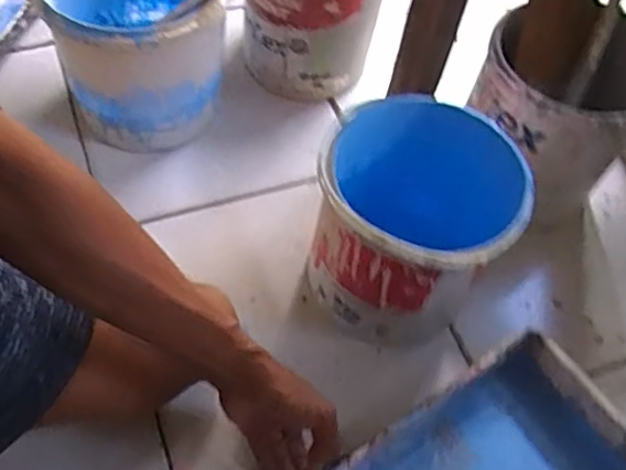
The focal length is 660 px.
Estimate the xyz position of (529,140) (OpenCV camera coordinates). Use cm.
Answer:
(21.0, -9.1, 67.1)

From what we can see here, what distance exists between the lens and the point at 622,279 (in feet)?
2.50

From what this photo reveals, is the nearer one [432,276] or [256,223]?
[432,276]

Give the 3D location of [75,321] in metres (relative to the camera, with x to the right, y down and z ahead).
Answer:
(-0.184, 0.067, 0.494)

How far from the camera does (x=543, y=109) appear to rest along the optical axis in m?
0.64

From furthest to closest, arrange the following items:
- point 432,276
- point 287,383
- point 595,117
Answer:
point 595,117, point 432,276, point 287,383

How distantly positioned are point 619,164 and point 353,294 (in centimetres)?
39.3

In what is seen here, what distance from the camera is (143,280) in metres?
0.42

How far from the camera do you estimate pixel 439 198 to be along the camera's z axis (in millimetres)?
689

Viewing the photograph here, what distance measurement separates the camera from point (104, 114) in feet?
2.36

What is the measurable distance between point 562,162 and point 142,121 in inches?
17.47

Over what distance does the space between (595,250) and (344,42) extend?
371 mm

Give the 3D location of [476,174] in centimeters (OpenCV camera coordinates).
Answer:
(15.6, -5.7, 65.5)

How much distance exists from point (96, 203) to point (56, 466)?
33.3cm

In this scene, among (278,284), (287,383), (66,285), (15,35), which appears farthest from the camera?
(15,35)

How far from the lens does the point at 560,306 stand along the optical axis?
2.440ft

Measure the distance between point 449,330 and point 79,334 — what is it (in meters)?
0.38

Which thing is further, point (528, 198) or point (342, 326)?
point (342, 326)

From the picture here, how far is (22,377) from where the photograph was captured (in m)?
0.47

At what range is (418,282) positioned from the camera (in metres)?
0.58

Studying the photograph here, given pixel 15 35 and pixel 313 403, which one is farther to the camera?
pixel 15 35

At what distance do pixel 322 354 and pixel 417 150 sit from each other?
0.760 ft

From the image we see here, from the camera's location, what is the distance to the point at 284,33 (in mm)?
770
